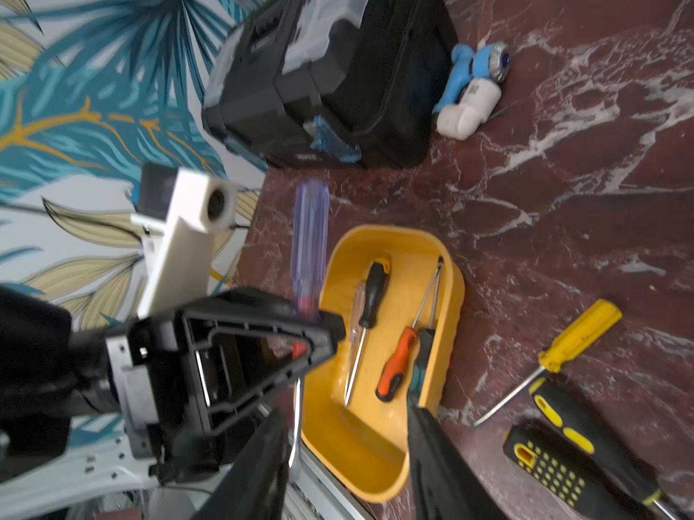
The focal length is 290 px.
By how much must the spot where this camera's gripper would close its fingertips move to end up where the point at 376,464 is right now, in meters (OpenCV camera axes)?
(0.032, 0.154, 0.219)

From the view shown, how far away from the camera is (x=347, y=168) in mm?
490

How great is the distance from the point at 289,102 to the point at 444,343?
296 millimetres

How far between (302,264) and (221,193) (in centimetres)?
6.9

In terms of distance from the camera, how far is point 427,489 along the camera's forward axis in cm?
7.8

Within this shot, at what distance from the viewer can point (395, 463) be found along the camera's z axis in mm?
314

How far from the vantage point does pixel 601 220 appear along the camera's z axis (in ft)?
0.842

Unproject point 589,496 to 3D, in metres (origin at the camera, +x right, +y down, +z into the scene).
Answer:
(0.170, 0.155, 0.208)

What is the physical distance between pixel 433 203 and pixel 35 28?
663 millimetres

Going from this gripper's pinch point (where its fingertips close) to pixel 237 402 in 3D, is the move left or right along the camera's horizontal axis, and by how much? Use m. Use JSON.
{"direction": "left", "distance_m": 0.058}

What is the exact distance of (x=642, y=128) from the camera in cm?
25.2

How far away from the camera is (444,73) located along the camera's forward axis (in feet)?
1.267

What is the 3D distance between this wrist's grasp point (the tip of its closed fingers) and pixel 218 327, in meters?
0.092

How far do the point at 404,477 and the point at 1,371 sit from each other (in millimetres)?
273

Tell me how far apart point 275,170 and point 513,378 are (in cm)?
58.3

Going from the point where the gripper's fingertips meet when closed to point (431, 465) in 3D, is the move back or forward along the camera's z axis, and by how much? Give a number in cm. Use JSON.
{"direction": "back", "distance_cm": 2.4}

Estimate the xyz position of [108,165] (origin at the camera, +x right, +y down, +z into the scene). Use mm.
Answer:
(-446, -165, 540)

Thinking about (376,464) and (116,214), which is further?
(116,214)

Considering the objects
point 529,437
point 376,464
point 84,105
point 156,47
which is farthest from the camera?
point 156,47

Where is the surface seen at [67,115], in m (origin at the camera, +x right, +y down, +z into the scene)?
(-0.478, -0.230, 0.491)

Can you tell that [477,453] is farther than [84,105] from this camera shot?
No

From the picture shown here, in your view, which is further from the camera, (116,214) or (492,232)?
(116,214)

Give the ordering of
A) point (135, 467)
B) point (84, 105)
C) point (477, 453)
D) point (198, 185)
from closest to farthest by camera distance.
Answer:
point (198, 185)
point (477, 453)
point (135, 467)
point (84, 105)

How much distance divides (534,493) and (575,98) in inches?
13.48

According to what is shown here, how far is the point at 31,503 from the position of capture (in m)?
0.309

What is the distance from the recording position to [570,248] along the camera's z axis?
267 mm

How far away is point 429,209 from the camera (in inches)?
14.71
